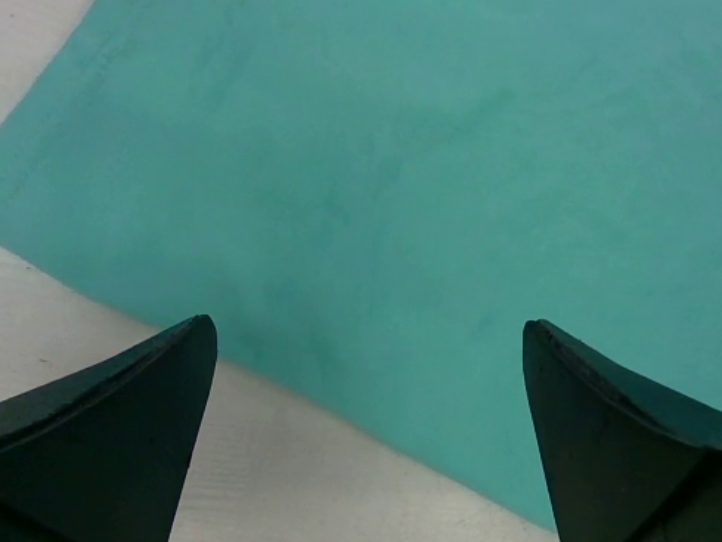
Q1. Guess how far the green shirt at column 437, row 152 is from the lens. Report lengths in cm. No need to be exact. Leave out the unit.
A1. 29

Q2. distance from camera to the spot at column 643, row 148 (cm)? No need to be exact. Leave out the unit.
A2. 35

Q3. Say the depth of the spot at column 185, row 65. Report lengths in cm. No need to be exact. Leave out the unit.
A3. 24

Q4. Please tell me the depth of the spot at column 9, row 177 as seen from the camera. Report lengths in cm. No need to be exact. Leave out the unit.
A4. 22

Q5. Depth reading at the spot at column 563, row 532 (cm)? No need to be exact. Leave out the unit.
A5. 12

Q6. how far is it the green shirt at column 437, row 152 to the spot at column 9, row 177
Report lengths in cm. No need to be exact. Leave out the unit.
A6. 19

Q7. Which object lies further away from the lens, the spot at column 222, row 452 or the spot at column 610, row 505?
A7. spot at column 222, row 452

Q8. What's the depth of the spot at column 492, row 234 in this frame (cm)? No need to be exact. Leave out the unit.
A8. 31

